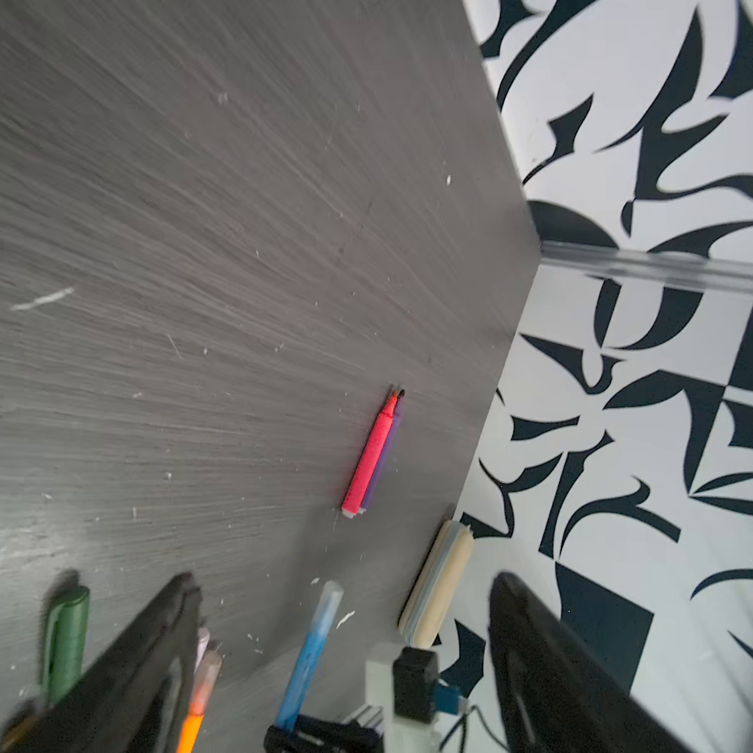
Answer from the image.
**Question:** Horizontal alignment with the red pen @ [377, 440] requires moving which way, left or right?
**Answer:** right

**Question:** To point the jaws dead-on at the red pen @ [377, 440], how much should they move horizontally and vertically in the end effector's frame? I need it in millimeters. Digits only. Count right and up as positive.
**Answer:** 41, -164

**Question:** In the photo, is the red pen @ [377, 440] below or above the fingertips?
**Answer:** above

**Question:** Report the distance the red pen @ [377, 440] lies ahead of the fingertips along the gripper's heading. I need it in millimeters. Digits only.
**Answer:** 274

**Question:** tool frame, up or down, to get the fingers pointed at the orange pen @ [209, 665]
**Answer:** down

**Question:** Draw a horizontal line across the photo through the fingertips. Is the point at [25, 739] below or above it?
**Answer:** below

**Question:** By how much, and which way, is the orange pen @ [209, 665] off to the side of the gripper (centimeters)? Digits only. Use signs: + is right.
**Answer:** -9.1

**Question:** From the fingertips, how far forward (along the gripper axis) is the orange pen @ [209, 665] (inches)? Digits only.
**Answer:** 4.6

